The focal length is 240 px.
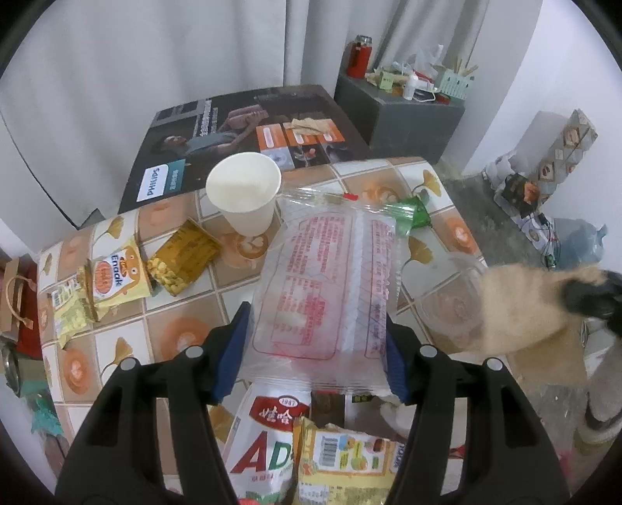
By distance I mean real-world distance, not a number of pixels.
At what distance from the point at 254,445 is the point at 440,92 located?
1214mm

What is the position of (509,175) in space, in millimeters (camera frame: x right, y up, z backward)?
(1134, 411, -973)

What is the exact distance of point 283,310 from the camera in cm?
10.4

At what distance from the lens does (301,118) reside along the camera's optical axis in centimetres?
52.0

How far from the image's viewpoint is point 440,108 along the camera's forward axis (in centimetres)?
76.2

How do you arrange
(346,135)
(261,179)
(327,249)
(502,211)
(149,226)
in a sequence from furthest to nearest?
1. (502,211)
2. (346,135)
3. (149,226)
4. (261,179)
5. (327,249)

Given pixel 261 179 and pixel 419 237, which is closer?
pixel 261 179

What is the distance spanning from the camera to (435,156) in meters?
1.08

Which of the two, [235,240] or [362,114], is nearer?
[235,240]

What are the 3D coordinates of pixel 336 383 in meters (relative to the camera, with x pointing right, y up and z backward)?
(0.010, -0.057, -0.088)

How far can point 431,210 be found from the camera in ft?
1.10

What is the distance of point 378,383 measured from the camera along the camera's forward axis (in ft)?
0.28

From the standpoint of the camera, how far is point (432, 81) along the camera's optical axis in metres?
0.77

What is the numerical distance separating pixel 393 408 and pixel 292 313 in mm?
157

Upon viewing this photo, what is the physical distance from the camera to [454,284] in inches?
10.84

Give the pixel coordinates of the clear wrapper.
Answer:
[327, 280]

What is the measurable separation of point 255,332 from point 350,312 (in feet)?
0.14

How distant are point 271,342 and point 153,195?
0.42m
